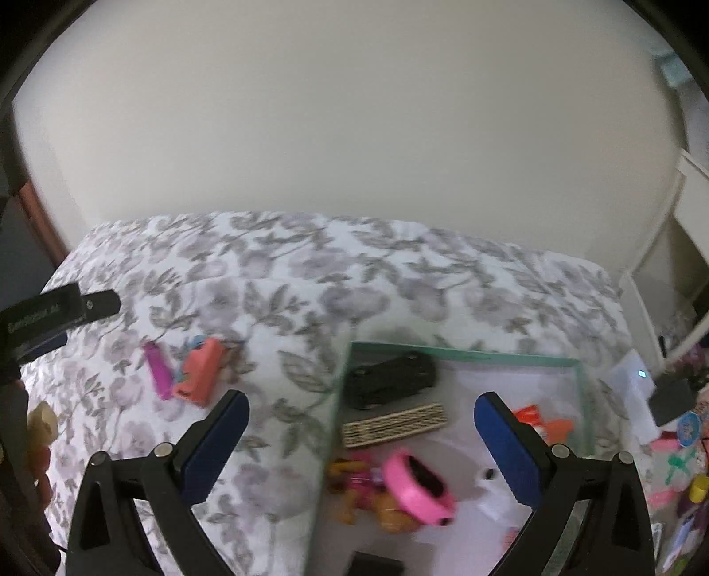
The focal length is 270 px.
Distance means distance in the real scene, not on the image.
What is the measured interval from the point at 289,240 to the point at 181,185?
0.29 metres

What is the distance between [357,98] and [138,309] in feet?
1.32

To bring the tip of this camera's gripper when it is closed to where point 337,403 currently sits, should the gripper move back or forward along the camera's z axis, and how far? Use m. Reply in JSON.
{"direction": "forward", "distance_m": 0.061}

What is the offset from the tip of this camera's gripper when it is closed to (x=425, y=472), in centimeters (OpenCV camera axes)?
(4.5, 7.4, 3.3)

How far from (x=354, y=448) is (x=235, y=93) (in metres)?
0.47

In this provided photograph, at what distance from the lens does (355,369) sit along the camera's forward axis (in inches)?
8.19

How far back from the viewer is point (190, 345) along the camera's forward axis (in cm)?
25.5

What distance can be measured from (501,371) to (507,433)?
16.8 centimetres

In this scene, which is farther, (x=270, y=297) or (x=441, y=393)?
(x=270, y=297)

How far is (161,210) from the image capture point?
0.45 meters

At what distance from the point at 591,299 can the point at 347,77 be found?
438mm

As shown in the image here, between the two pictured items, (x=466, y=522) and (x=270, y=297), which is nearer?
(x=466, y=522)

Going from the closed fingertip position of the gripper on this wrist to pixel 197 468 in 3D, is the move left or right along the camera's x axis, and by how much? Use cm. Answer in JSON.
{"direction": "left", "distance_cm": 5.0}

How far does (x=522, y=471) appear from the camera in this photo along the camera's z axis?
0.06m

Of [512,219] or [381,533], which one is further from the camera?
[512,219]

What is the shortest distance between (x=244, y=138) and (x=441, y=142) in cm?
28.5

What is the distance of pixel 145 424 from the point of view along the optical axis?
19.6cm

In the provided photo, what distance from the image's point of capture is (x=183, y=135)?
0.33 m

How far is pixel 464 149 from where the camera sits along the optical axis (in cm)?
28.5

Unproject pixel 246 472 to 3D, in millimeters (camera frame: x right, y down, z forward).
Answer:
(-92, 130, 181)

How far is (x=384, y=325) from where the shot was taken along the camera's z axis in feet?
0.87

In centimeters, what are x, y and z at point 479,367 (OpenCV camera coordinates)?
(10.7, 4.9, 22.5)

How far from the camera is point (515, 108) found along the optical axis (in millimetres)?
222

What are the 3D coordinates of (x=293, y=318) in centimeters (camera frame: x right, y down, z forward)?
(-6.7, 0.6, 27.2)

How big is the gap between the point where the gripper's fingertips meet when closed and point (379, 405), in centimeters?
7.4

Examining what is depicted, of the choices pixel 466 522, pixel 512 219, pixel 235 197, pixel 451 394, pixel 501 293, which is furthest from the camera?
pixel 235 197

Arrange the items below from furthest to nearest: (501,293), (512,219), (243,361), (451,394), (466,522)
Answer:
(512,219)
(501,293)
(243,361)
(451,394)
(466,522)
